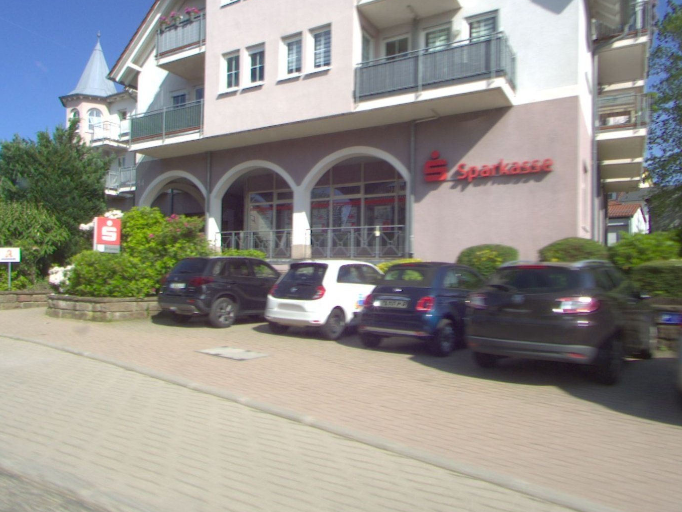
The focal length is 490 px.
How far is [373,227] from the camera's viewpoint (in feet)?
48.8

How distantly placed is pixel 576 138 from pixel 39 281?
17214 mm

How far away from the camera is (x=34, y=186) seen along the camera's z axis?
1819cm

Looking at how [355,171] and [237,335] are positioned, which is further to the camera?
[355,171]

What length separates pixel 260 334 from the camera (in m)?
10.2

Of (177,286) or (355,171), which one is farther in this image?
(355,171)

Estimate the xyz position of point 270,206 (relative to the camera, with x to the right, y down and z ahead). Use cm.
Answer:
(-281, -187, 1958)

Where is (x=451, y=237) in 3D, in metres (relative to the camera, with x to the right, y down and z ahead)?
(3.03, -0.49, 13.64)

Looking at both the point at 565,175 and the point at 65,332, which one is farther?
the point at 565,175

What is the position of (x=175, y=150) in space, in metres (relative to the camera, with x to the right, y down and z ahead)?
(-6.14, -3.76, 18.08)

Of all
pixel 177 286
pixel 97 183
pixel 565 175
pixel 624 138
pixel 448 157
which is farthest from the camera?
pixel 97 183

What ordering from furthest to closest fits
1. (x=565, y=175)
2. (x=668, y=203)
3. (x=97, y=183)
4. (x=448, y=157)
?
1. (x=668, y=203)
2. (x=97, y=183)
3. (x=448, y=157)
4. (x=565, y=175)

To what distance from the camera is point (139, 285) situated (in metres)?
12.3

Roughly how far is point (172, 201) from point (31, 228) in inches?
437

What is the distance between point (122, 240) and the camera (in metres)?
14.5

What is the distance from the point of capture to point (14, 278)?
53.2ft

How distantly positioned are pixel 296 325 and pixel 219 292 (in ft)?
7.41

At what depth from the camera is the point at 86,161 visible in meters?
19.5

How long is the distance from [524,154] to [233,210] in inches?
647

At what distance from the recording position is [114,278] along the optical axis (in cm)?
1221

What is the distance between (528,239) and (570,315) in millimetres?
7441

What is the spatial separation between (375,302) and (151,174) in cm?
1476

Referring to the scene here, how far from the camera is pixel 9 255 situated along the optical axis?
1541cm
